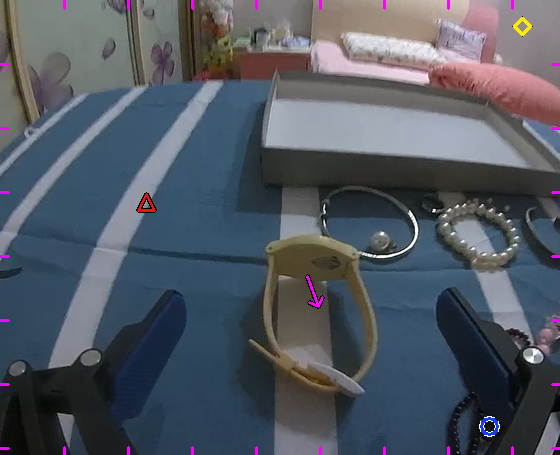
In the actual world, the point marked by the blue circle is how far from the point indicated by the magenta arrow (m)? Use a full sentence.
The 3D distance between the point marked by the blue circle and the point indicated by the magenta arrow comes to 0.116 m.
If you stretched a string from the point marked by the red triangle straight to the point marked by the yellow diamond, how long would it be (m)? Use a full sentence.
The real-world distance between the point marked by the red triangle and the point marked by the yellow diamond is approximately 2.957 m.
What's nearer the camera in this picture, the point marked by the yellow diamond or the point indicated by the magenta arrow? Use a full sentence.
Between the point marked by the yellow diamond and the point indicated by the magenta arrow, the one more in the foreground is the point indicated by the magenta arrow.
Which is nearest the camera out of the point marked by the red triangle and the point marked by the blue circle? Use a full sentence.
Between the point marked by the blue circle and the point marked by the red triangle, the nearer to the camera turns out to be the point marked by the blue circle.
